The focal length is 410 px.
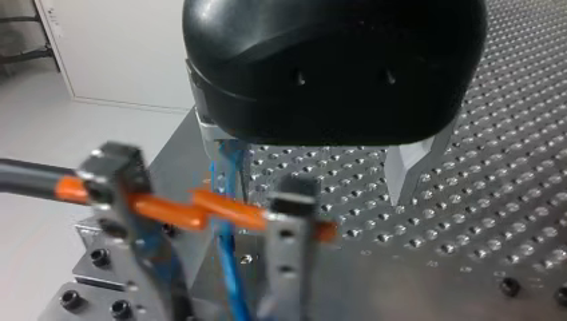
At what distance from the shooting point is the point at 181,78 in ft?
5.139

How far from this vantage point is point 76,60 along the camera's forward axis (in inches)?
62.85

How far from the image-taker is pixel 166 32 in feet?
4.756

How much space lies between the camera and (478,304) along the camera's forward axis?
231 millimetres

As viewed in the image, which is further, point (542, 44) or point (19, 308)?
point (19, 308)

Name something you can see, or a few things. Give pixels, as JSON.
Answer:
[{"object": "cable", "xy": [225, 268]}]

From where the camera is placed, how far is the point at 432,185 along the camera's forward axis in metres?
0.311

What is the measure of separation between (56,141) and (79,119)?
0.468 feet

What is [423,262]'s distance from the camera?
0.830ft

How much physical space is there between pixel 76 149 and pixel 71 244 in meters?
0.454

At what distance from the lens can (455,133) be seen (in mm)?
366

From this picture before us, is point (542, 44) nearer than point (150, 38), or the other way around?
point (542, 44)

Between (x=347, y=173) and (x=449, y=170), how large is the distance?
0.272ft

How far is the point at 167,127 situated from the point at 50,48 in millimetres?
726

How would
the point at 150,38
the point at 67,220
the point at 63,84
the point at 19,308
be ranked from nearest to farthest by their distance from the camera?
the point at 19,308
the point at 67,220
the point at 150,38
the point at 63,84

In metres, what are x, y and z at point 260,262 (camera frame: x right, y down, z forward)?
(-0.017, 0.054, 0.245)

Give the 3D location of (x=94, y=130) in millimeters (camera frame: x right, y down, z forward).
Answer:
(-750, -165, 1579)

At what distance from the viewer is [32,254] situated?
1.145 meters
